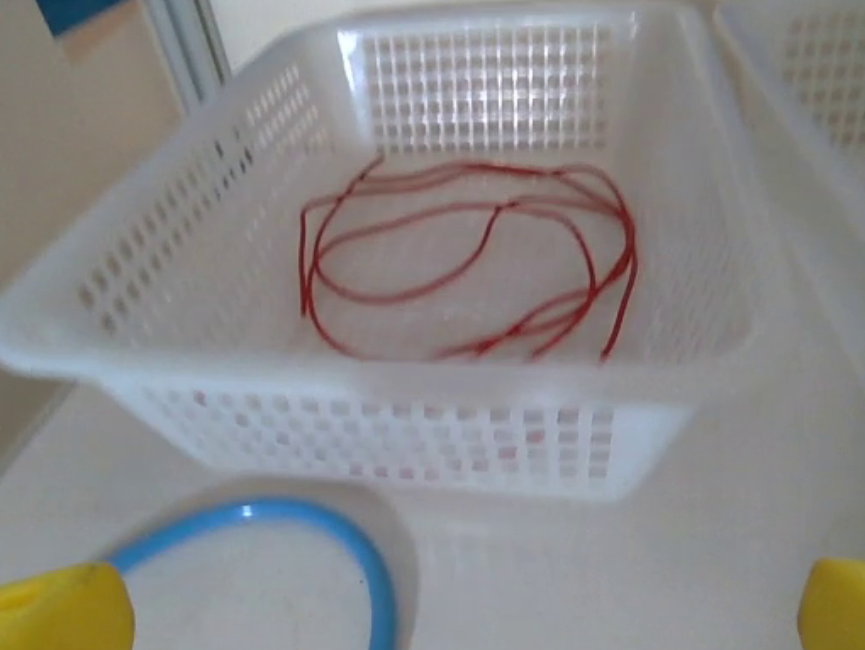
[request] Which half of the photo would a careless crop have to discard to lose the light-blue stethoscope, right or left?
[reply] left
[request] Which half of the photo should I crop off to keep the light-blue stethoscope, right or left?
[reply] right
